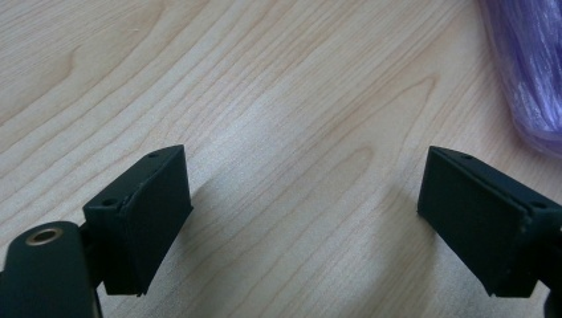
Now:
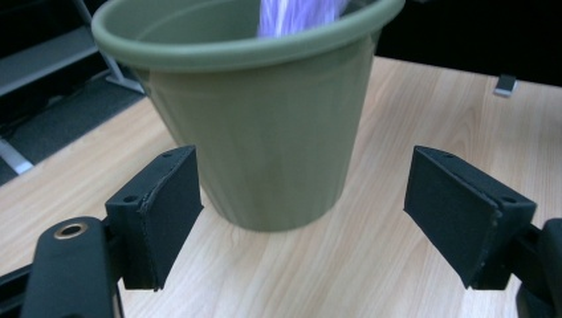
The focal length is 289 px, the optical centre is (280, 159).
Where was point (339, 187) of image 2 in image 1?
out of view
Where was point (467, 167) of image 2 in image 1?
on the gripper
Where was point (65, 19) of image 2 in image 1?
out of view
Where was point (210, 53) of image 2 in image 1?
out of view
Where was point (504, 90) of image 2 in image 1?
out of view
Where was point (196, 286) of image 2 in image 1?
out of view
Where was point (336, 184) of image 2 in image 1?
out of view
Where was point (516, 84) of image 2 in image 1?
out of view
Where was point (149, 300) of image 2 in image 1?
out of view
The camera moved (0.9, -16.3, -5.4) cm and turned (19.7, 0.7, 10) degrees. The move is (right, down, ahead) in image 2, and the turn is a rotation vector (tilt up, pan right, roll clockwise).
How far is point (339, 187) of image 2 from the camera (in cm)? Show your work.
Match in image 1: out of view, so can't triangulate
Depth: about 29.4 cm
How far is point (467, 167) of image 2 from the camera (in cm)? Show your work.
Match in image 1: it moves with the camera, so can't triangulate
Depth: about 8.4 cm
